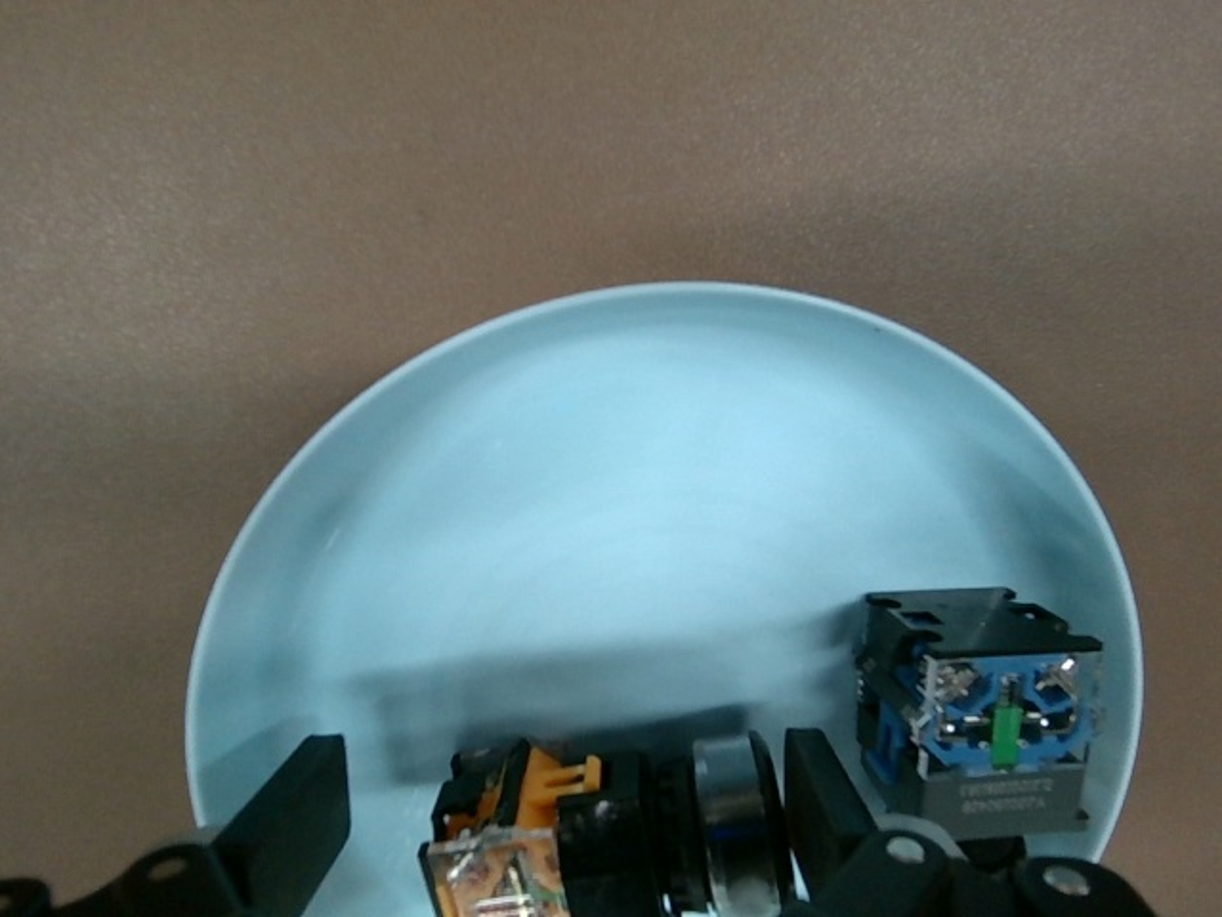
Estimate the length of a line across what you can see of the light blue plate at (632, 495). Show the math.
Real size ≈ 16.7 cm
Edge pixels: (201, 630), (1115, 549)
Size in pixels = √((1115 - 201)² + (630 - 549)²) = 918 px
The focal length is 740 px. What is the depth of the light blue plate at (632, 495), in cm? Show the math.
Distance = focal length × real size / size in pixels = 740 × 16.7 / 918 = 13.5 cm
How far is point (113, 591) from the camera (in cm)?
14.8
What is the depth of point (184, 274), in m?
0.135
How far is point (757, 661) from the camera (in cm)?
15.8
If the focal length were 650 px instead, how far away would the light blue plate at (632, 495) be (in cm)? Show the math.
Distance = focal length × real size / size in pixels = 650 × 16.7 / 918 = 11.8 cm
